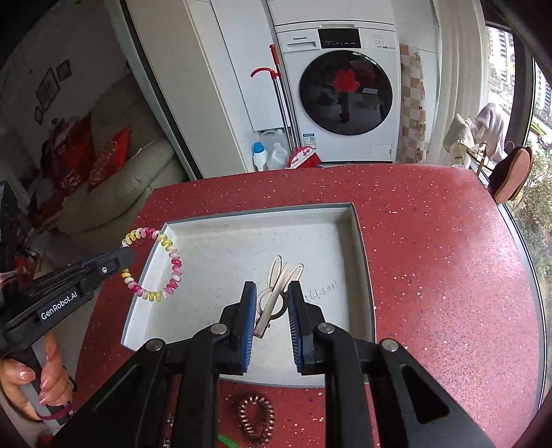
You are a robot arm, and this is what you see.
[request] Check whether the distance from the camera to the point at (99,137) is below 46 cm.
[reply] no
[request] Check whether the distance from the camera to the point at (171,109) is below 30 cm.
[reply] no
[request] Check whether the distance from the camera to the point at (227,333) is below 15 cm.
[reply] yes
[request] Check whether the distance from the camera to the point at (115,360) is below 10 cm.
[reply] no
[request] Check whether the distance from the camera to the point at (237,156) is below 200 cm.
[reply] yes
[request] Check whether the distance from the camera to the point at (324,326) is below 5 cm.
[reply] no
